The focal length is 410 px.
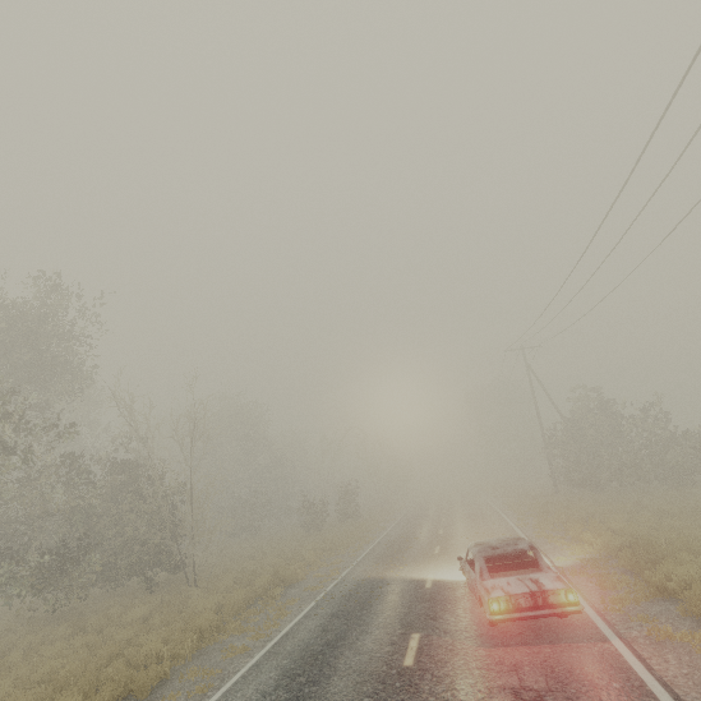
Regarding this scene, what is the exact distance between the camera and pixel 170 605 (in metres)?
13.9

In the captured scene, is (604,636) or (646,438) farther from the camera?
(646,438)

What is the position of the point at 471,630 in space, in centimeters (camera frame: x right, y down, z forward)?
(250, 589, 858)

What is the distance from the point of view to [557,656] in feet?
23.3

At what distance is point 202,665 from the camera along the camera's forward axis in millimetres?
9396

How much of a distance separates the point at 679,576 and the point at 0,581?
20.6m

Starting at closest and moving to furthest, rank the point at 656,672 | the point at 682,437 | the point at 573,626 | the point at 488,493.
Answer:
1. the point at 656,672
2. the point at 573,626
3. the point at 682,437
4. the point at 488,493

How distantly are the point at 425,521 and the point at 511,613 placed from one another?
20573 millimetres

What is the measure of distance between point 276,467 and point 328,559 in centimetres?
2121

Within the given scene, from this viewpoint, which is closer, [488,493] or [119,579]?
[119,579]

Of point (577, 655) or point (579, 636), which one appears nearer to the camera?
point (577, 655)

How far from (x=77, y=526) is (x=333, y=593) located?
13.5 m

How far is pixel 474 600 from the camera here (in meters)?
10.4

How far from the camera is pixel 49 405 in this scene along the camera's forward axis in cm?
1864

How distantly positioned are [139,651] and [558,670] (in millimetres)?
10355

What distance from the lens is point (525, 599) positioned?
786 cm

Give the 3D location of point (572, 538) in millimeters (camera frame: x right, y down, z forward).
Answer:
(8756, 7535, 16614)

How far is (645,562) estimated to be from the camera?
1201cm

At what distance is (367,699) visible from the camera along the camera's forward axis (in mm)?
6433

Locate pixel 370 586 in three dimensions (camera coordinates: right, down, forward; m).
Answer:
(0.62, 7.77, 13.23)

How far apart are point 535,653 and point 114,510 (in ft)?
62.0

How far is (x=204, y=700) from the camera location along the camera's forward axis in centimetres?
763

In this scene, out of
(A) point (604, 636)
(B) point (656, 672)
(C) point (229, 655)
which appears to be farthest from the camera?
(C) point (229, 655)
